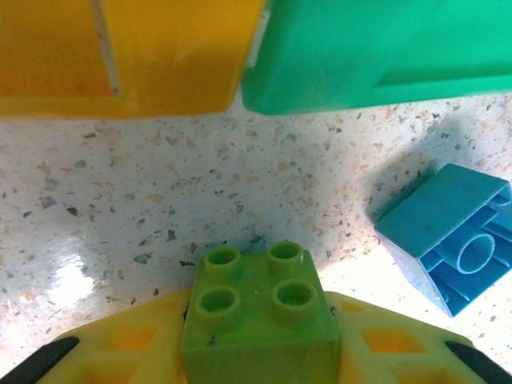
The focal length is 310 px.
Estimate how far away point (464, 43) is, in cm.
4.4
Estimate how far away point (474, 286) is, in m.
0.095
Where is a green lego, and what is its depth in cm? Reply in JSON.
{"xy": [260, 326], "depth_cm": 6.7}
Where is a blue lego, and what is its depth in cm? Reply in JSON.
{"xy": [454, 224], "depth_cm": 8.1}
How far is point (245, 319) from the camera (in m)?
0.068
